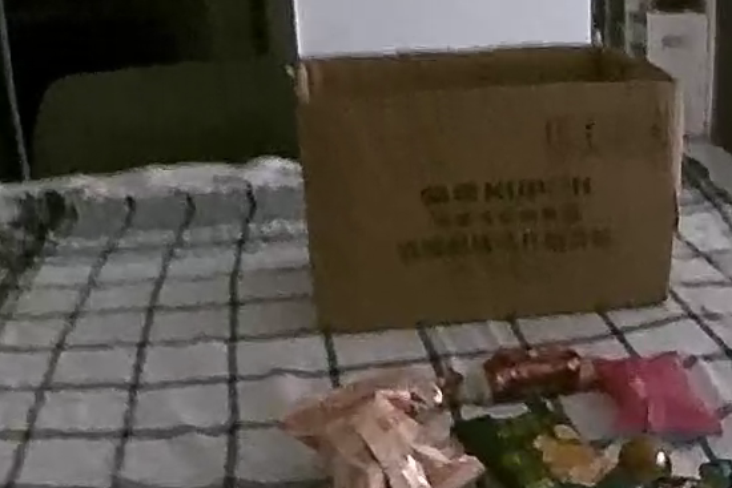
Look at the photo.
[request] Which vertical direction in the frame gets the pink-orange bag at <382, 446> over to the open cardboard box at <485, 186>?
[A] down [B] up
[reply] [B]
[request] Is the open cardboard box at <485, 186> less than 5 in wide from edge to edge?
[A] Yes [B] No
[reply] [B]
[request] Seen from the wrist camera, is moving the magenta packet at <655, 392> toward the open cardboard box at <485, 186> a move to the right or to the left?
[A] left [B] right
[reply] [A]
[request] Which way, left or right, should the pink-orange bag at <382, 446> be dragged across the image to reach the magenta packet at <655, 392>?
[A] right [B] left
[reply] [A]
